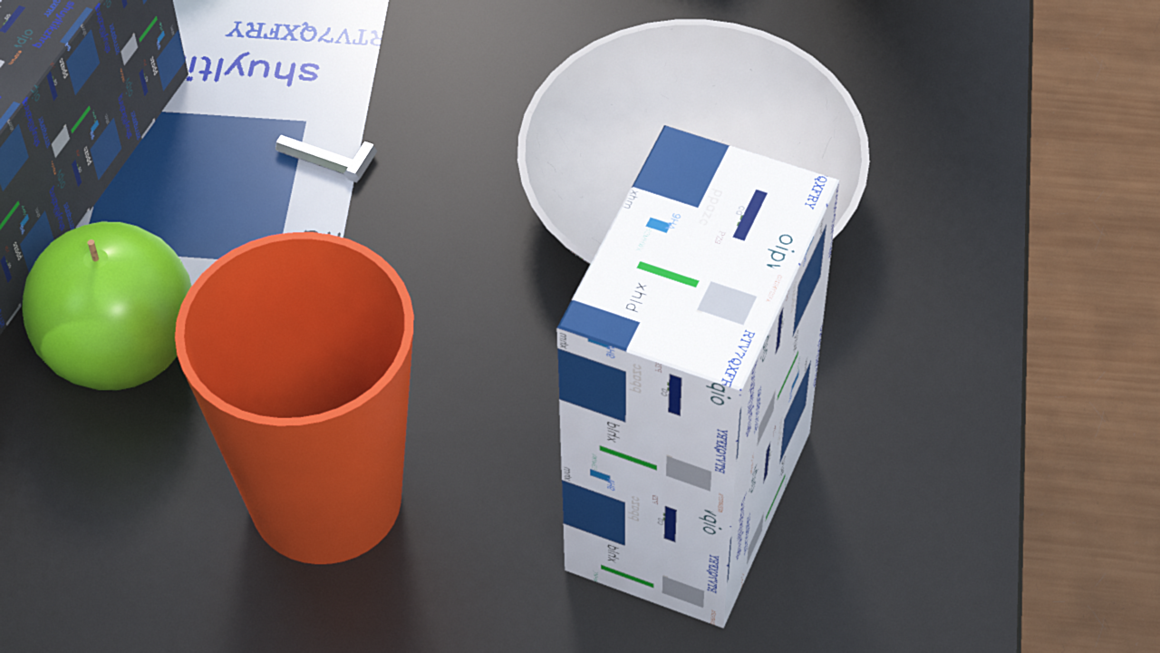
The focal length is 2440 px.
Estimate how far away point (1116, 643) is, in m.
1.72
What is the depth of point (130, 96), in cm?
99.7
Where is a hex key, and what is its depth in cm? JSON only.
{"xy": [328, 158], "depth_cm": 100.5}
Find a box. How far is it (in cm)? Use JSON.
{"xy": [691, 371], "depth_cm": 76.2}
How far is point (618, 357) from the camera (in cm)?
77.2
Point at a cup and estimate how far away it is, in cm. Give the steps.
Location: (298, 361)
Edge pixels: (216, 439), (411, 348)
Size in the image = sqrt((411 - 216)**2 + (439 - 348)**2) = 215 px
Actual size ~ 7.5 cm
Distance = focal length * actual size / size in the image = 2440 * 7.5 / 215 = 85.1 cm
